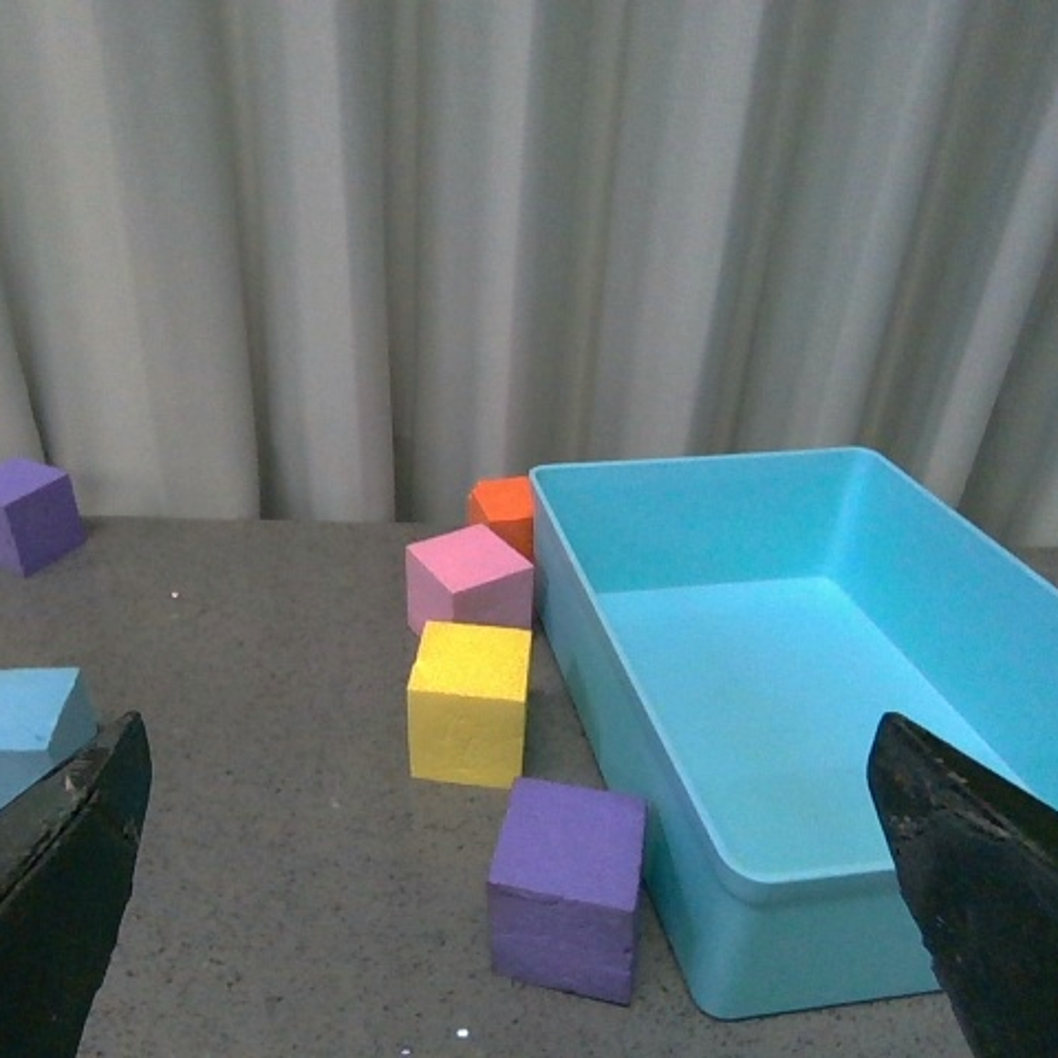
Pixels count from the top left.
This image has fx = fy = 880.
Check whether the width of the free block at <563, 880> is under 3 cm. no
